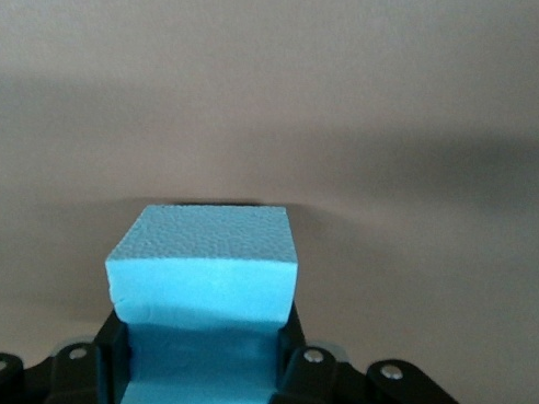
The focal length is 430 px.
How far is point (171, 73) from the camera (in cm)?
18.4
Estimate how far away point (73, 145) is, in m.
0.192
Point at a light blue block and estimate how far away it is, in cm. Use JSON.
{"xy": [202, 276], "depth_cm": 12.8}
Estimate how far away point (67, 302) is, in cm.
21.3
